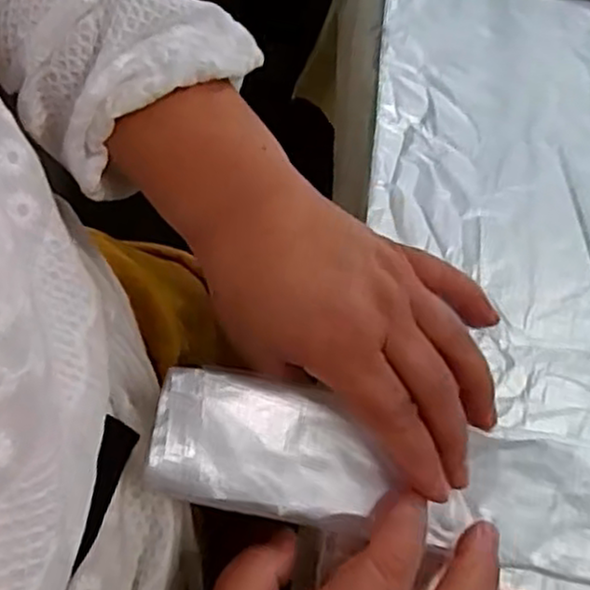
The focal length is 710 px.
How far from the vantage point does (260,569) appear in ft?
1.125

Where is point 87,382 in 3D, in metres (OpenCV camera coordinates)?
(-0.091, 0.037, 0.308)

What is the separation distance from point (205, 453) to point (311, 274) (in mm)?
94

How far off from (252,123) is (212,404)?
0.442ft

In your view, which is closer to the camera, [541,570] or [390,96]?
[541,570]

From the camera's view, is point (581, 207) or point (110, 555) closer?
point (110, 555)

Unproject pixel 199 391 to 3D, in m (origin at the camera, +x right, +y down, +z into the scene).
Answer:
(-0.046, 0.043, 0.338)

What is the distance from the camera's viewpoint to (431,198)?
16.01 inches

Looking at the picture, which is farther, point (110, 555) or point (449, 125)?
point (449, 125)

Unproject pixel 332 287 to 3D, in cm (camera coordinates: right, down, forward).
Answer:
(1.5, -0.5, 32.6)

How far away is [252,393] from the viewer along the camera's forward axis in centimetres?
34.9

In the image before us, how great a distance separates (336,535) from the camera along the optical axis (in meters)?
0.361

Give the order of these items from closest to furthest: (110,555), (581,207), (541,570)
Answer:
(110,555) → (541,570) → (581,207)

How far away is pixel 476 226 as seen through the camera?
40.7 centimetres

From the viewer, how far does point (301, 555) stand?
357 mm

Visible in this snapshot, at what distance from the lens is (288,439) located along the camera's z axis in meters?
0.349

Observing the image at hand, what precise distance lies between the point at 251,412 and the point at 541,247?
18.4cm

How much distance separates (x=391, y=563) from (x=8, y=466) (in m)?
0.163

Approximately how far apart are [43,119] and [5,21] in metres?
0.055

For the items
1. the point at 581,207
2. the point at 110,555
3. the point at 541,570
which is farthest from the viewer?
the point at 581,207

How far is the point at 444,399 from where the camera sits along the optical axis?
352 mm

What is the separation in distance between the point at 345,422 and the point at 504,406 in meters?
0.084

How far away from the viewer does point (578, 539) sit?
0.370m
